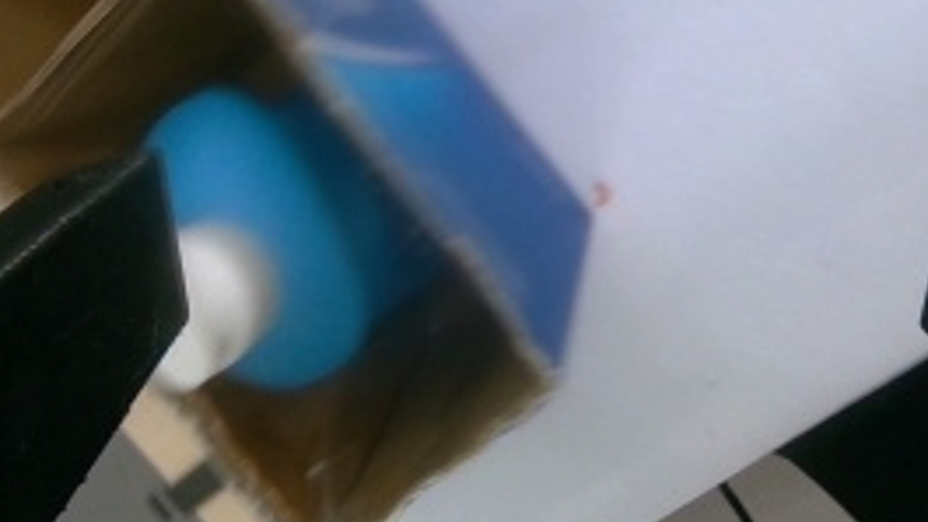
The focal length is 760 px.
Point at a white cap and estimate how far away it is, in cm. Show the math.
Pixel: (225, 264)
Edge pixels: (209, 375), (234, 230)
Size in the image = √((234 - 209)² + (375 - 230)²) = 147 px
Physical size ≈ 3.2 cm
Depth = focal length · physical size / size in the image = 760 · 3.2 / 147 = 16.5 cm
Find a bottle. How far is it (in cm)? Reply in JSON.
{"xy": [309, 253], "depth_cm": 18.8}
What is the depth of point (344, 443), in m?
0.254
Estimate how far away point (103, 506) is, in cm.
125.7
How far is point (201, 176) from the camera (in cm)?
19.0
